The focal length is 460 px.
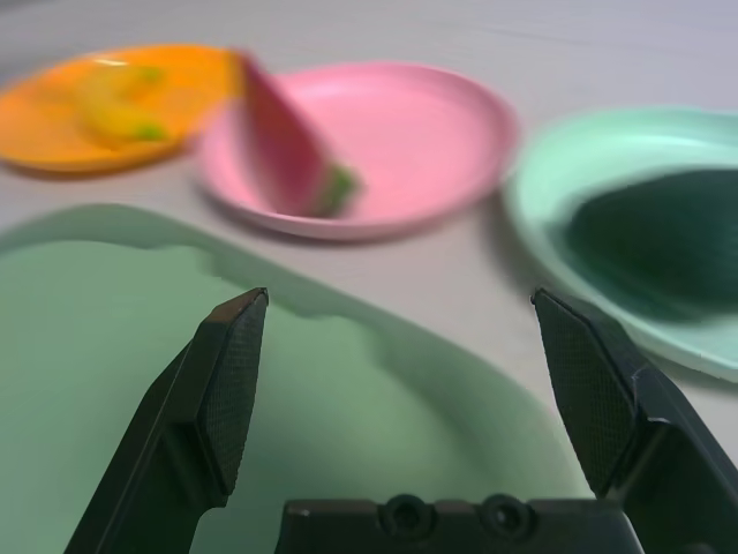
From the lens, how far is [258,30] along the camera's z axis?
50.2 centimetres

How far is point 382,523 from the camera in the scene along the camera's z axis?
0.06m

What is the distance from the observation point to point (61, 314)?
21.9 cm

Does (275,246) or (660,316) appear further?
(275,246)

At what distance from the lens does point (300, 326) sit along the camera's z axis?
0.677 ft

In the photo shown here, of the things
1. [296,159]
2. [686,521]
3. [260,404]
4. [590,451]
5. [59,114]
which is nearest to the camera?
[686,521]

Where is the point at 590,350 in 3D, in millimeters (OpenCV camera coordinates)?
(48, 15, 95)

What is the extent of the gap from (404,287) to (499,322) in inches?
1.87

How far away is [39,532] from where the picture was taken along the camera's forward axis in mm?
149

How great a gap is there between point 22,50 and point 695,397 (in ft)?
2.21

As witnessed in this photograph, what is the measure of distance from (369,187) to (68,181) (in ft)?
0.68

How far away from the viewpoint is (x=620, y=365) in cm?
8.7

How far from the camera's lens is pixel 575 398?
0.10 m

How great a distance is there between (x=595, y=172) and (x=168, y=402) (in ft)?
0.86

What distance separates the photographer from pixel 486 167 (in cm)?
26.6

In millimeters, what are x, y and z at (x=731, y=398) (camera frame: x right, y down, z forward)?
(140, 46, 171)

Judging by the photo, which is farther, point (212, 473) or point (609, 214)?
point (609, 214)

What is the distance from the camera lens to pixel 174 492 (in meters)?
0.08

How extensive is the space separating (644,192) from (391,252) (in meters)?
0.12

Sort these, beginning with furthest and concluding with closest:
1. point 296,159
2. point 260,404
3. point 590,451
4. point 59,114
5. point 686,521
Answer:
point 59,114, point 296,159, point 260,404, point 590,451, point 686,521

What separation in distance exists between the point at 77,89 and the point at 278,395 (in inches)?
13.99

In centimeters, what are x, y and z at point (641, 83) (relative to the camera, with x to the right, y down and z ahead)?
(22.0, -15.2, 35.3)

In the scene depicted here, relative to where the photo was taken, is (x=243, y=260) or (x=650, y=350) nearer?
(x=650, y=350)
